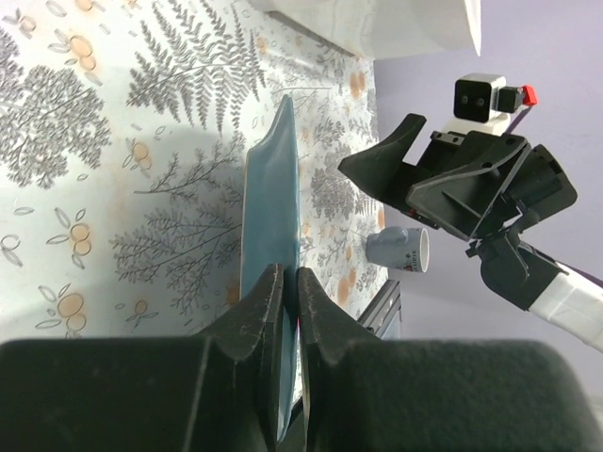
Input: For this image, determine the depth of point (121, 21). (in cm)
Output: 20.8
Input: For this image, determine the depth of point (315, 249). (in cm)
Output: 43.1
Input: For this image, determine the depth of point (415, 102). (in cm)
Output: 66.1
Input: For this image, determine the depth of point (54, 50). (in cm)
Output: 17.7
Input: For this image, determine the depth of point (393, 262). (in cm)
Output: 57.0
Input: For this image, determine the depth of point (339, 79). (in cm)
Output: 49.9
